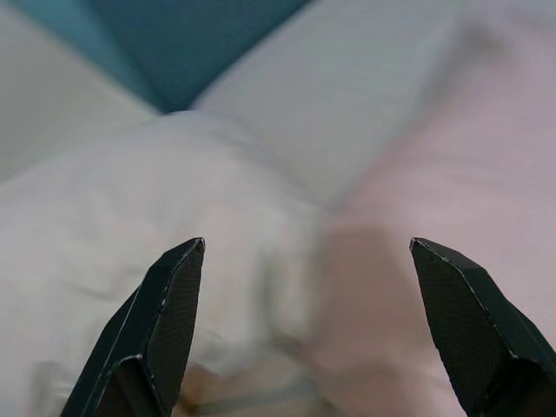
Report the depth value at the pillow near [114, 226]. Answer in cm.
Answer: 22.6
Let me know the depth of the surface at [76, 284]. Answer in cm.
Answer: 21.2
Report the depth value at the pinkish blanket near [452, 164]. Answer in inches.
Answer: 8.1
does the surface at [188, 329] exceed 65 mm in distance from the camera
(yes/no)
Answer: Yes
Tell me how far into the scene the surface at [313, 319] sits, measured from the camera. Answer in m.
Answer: 0.207
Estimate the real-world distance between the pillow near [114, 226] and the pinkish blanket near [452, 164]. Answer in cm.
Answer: 21.3
